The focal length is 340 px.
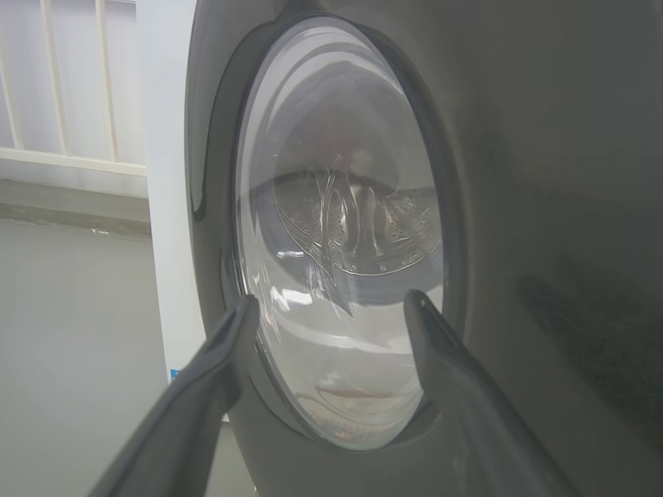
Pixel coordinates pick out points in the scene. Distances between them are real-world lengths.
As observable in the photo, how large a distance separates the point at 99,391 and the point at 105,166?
3.278 feet

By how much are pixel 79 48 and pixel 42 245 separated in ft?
2.288

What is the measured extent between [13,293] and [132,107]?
74.4 cm

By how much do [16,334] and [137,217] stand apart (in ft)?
2.118

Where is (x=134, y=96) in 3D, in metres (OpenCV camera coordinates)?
(-0.714, -0.550, 1.257)

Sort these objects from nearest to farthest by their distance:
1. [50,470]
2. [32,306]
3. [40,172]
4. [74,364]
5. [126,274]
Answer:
1. [50,470]
2. [74,364]
3. [32,306]
4. [126,274]
5. [40,172]

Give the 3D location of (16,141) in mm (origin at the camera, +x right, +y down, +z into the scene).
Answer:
(-1215, -416, 1309)

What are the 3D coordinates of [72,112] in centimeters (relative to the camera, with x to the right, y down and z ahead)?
(-95.9, -50.4, 127.5)

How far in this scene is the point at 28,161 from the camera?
142.5 centimetres

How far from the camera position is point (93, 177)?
145.1cm

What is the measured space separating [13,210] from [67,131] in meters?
0.380

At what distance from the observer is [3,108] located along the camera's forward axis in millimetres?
1260

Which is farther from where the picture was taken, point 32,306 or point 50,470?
point 32,306

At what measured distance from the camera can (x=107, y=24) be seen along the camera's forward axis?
1167mm

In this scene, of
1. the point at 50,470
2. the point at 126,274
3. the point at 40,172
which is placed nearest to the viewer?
the point at 50,470

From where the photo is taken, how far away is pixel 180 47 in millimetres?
392

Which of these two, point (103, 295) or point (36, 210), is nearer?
point (103, 295)

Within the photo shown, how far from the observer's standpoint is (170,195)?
1.500 feet

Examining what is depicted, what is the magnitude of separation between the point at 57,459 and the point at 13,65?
4.554 ft

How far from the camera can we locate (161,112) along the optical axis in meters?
0.418

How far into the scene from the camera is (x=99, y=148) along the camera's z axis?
4.360ft

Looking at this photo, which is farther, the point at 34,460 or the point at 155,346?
the point at 155,346

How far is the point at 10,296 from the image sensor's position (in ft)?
3.006
